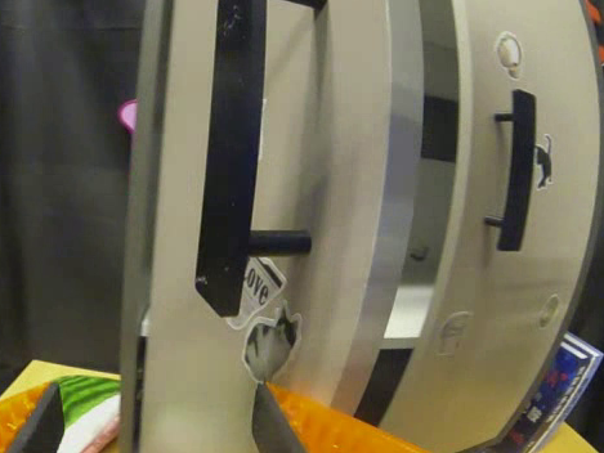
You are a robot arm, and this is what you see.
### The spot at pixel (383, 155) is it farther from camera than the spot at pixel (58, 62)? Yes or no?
no

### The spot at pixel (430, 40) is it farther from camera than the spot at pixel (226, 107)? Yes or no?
yes

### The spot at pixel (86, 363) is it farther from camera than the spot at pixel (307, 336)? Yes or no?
yes

